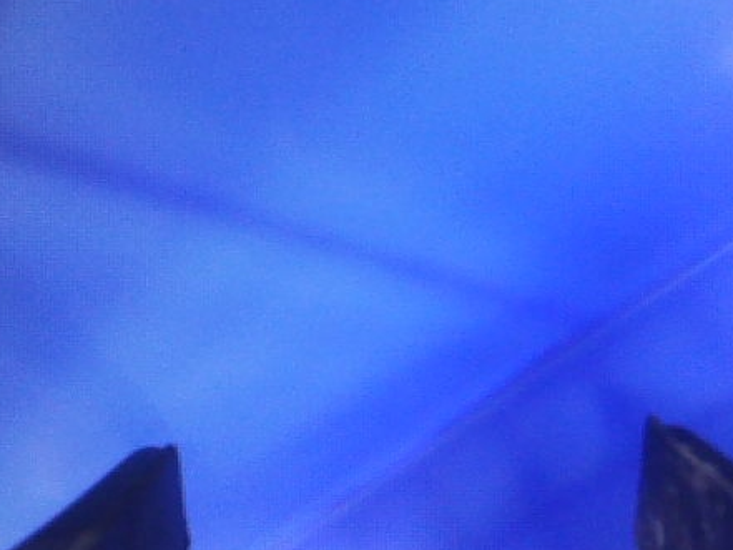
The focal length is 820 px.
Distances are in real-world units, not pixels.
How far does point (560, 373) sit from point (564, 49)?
0.278ft

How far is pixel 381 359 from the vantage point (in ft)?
0.459

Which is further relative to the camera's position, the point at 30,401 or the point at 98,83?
the point at 30,401

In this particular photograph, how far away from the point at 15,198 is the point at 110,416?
49mm

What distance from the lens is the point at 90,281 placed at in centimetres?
9.5

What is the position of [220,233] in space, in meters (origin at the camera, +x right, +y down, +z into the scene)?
(-0.017, -0.005, 0.097)

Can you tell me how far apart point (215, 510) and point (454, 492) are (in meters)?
0.050

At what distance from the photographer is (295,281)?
11.1 centimetres

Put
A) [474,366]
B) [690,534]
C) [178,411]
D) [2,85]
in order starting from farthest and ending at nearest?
[474,366] → [178,411] → [690,534] → [2,85]

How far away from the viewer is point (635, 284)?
5.96 inches

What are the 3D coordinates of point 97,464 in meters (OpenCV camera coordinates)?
(-0.043, 0.030, 0.133)

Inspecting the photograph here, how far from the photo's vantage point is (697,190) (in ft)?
0.430

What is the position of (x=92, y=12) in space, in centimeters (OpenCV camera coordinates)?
(-2.2, -2.1, 6.8)

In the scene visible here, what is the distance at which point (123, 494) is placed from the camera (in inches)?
3.84

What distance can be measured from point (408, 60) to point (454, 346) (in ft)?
0.236

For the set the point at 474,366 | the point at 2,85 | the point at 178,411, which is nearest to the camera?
the point at 2,85

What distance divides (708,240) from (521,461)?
0.056 m

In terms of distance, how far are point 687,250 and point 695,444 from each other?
0.052 m

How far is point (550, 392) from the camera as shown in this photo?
163 mm

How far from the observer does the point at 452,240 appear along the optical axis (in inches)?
4.60

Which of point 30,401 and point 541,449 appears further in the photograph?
point 541,449

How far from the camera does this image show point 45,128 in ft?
0.249

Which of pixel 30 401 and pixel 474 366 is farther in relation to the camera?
pixel 474 366
